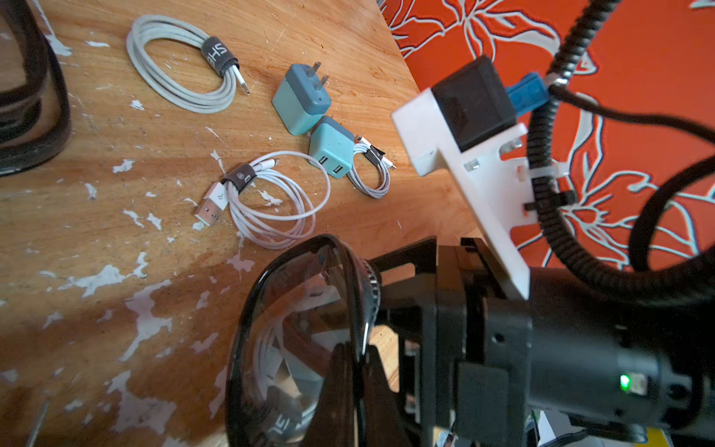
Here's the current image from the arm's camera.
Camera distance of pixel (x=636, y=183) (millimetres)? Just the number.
435
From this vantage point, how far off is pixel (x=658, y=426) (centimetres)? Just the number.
9.3
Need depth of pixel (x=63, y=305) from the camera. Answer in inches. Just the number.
4.3
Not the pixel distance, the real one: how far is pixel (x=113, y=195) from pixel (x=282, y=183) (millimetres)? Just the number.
104
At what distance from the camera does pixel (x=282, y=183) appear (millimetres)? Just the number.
213
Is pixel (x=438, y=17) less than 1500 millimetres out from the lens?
Yes
